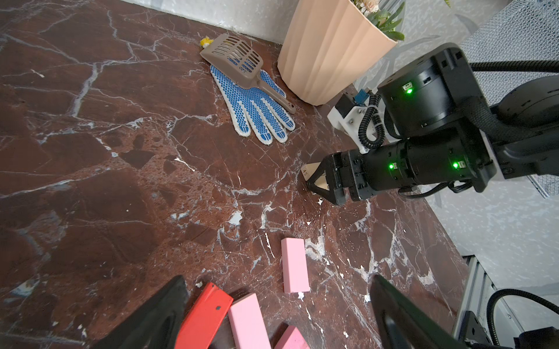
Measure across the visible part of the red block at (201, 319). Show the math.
True size ≈ 3.0 cm
Edge pixels: (188, 313), (217, 328)
Size in pixels = sqrt((217 - 188)^2 + (328 - 313)^2) = 33 px
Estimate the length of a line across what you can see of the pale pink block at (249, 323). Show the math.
True size ≈ 3.2 cm
Edge pixels: (231, 329), (263, 320)
Size in pixels = sqrt((263 - 231)^2 + (329 - 320)^2) = 33 px
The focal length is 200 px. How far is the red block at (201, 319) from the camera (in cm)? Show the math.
Depth = focal length * true size / size in pixels = 200 * 3.0 / 33 = 18.2 cm
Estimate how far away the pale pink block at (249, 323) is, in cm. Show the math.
Depth = focal length * true size / size in pixels = 200 * 3.2 / 33 = 19.4 cm
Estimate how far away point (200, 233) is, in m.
0.22
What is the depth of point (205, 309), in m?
0.18
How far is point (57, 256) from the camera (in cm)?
16.0
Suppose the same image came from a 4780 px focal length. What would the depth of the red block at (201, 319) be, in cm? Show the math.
Depth = focal length * true size / size in pixels = 4780 * 3.0 / 33 = 434.5 cm
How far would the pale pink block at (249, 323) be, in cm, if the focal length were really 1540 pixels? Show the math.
Depth = focal length * true size / size in pixels = 1540 * 3.2 / 33 = 149.3 cm
